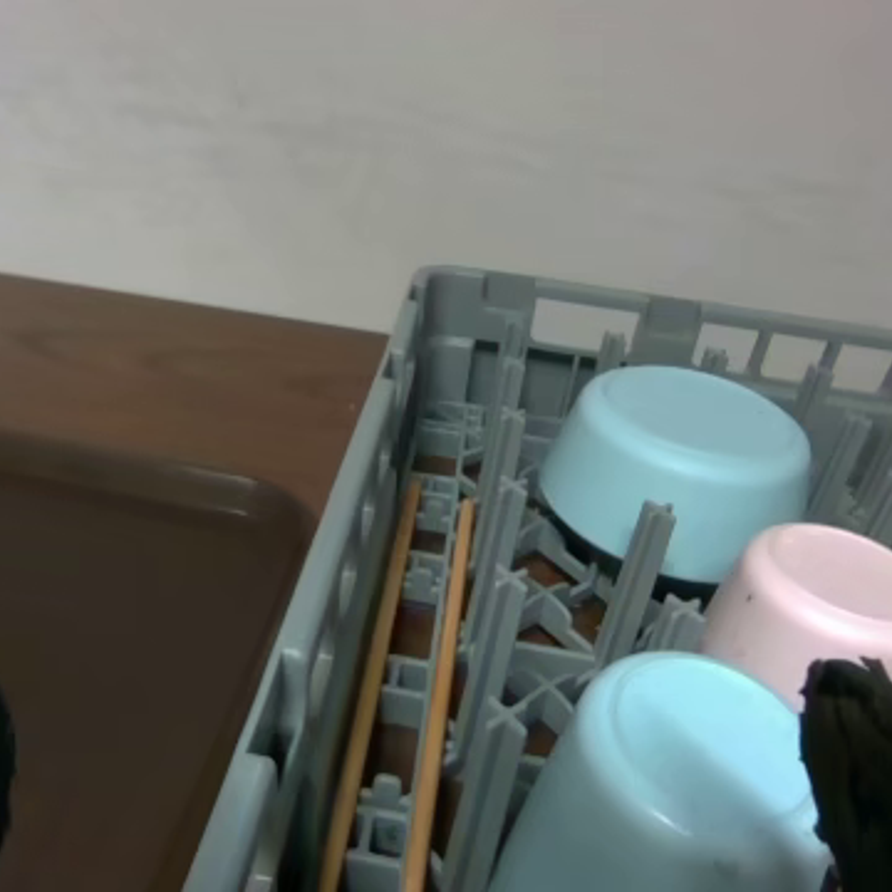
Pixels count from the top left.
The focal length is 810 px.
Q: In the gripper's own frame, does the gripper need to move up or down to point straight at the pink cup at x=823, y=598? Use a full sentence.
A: In gripper coordinates, the vertical direction toward the pink cup at x=823, y=598 is down.
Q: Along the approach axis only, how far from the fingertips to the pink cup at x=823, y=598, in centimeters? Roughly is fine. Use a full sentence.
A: The along-axis distance from the fingertips to the pink cup at x=823, y=598 works out to 11 cm.
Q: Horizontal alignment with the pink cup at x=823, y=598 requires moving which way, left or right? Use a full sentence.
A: To center on the pink cup at x=823, y=598, the arm must translate right.
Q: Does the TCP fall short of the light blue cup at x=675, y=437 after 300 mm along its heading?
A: Nope.
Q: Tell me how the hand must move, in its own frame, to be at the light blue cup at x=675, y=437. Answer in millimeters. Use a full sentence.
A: In gripper coordinates, the offset from the fingertips to the light blue cup at x=675, y=437 is 114 mm right, 62 mm down and 225 mm forward.
